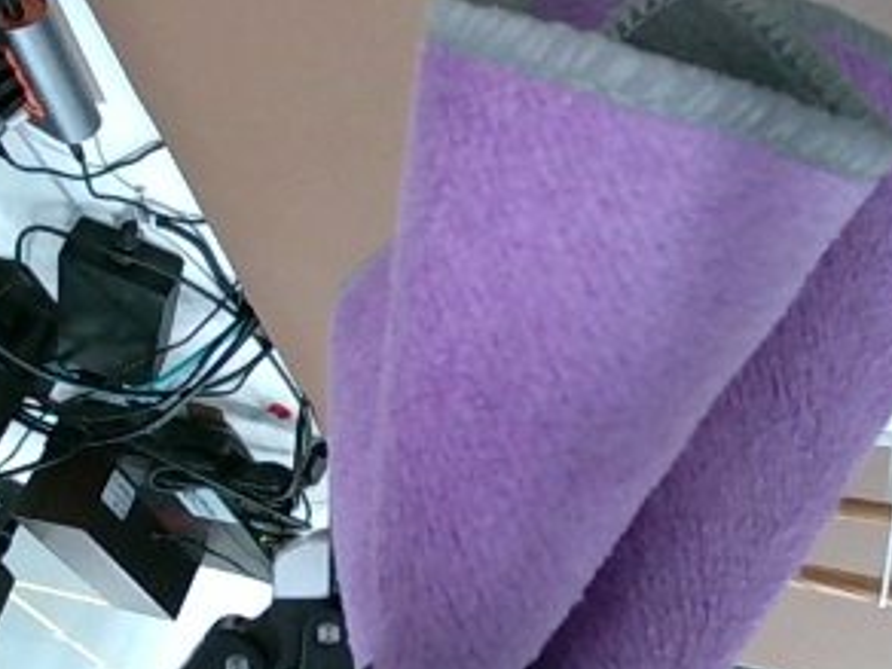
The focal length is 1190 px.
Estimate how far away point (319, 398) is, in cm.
91.8
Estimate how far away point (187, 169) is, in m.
0.719
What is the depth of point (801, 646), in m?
1.050
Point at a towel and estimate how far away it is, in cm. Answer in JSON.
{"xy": [643, 319], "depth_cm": 11.9}
